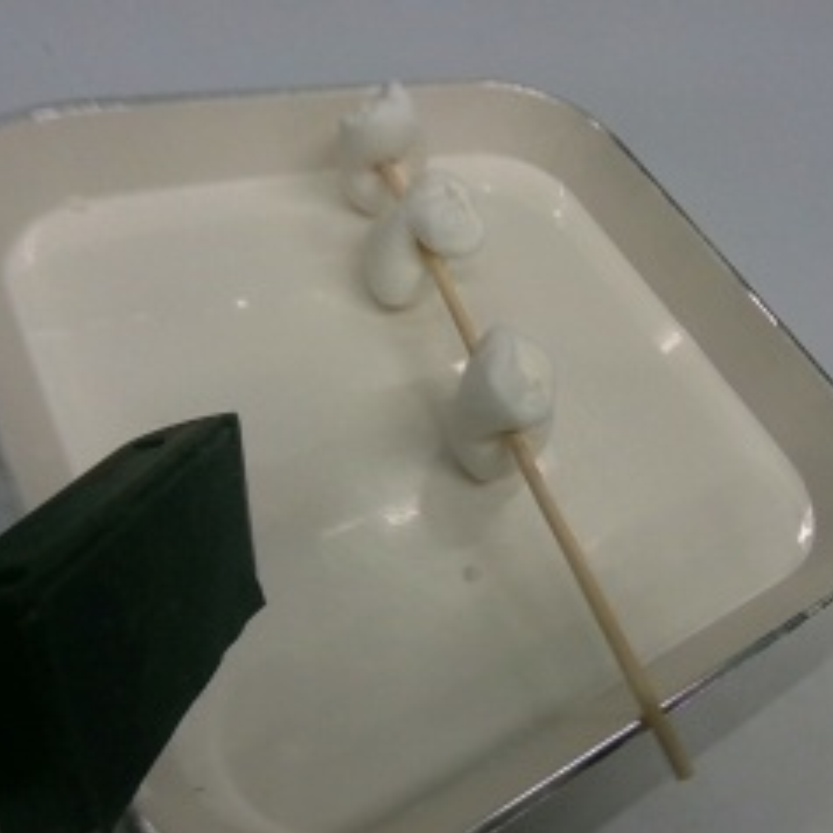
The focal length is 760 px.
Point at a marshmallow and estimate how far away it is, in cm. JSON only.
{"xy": [502, 397], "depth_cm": 13.1}
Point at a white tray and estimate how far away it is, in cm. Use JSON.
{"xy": [148, 236], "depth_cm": 15.6}
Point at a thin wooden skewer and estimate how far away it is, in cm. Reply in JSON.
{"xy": [617, 638], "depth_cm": 12.1}
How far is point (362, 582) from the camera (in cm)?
12.8
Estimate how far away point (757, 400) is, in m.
0.176
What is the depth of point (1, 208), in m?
0.141
